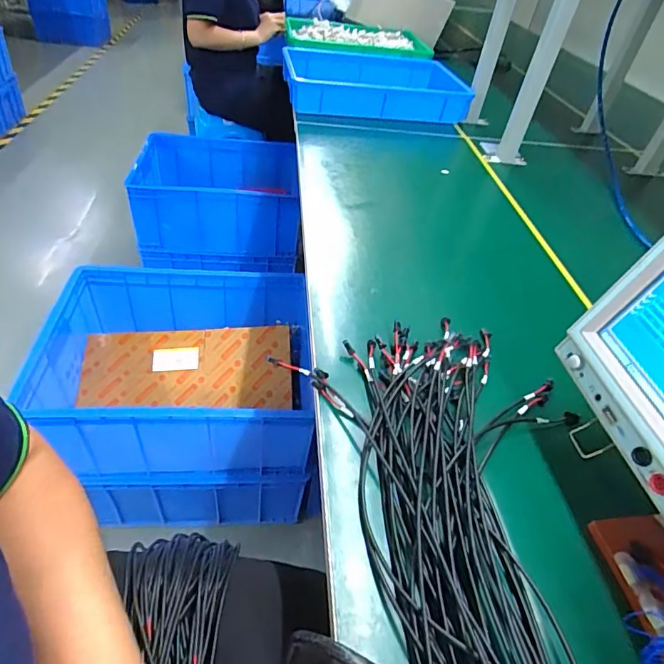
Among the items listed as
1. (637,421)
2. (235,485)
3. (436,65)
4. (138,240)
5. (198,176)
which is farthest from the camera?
(198,176)

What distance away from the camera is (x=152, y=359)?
1.00 metres

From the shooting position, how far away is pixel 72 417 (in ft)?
2.43

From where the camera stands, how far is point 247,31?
1.61 m

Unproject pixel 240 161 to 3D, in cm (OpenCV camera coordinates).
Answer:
(-33.7, -62.5, 164.0)

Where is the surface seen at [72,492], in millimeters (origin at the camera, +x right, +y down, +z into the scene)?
(-199, 122, 346)

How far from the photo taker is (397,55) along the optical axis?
1266 mm

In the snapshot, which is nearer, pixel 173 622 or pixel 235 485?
pixel 173 622

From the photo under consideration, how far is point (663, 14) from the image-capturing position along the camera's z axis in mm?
1066

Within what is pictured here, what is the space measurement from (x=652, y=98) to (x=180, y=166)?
1.51 m

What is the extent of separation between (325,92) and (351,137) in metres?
0.14

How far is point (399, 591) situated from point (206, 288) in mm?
852

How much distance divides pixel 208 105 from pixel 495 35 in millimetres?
1272

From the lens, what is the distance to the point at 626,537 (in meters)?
0.40

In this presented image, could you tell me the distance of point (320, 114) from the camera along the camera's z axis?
1046 mm

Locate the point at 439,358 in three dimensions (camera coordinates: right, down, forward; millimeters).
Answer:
(116, 28, 505)

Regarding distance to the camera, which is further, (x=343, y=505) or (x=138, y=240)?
(x=138, y=240)

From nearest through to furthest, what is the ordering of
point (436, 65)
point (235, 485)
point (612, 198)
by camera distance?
1. point (235, 485)
2. point (612, 198)
3. point (436, 65)

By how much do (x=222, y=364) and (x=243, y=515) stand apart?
0.34 meters

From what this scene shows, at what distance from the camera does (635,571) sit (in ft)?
1.25

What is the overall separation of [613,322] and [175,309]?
944mm

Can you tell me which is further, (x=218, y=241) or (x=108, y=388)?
(x=218, y=241)

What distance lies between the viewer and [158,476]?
90.4cm
